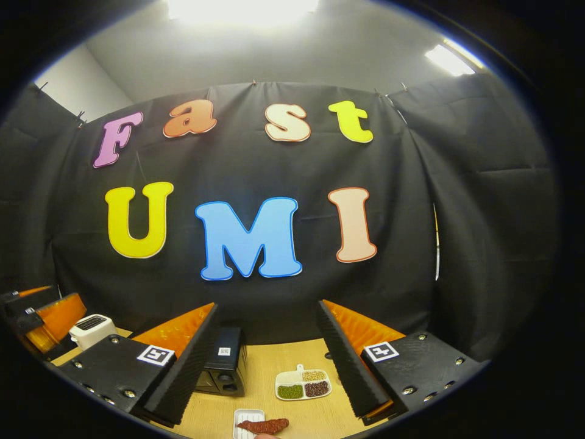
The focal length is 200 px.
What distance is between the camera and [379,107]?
101.0 cm

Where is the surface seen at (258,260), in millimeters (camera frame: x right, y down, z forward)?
(-131, 185, 759)

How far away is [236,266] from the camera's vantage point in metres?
0.738

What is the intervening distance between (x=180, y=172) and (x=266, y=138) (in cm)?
41.8

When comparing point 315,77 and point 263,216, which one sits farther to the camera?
point 315,77

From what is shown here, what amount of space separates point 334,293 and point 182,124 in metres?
1.127

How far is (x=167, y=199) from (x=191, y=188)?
11.4cm

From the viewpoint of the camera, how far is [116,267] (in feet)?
1.838

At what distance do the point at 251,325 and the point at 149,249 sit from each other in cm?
56.5

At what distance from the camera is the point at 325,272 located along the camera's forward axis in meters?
0.786

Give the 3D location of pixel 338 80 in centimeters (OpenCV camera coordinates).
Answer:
(41.9, -123.5, 116.5)

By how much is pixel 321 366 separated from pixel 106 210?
114.4cm

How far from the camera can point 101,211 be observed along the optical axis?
1.801 ft

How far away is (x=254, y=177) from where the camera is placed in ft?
2.602

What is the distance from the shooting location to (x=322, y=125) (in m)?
0.895

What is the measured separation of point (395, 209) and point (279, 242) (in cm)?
59.2

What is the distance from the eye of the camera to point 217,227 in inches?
29.03

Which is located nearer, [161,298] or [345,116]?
[161,298]

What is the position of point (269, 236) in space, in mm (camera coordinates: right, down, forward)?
(-91, 77, 768)

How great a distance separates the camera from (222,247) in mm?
733

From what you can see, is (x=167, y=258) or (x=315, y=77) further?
(x=315, y=77)
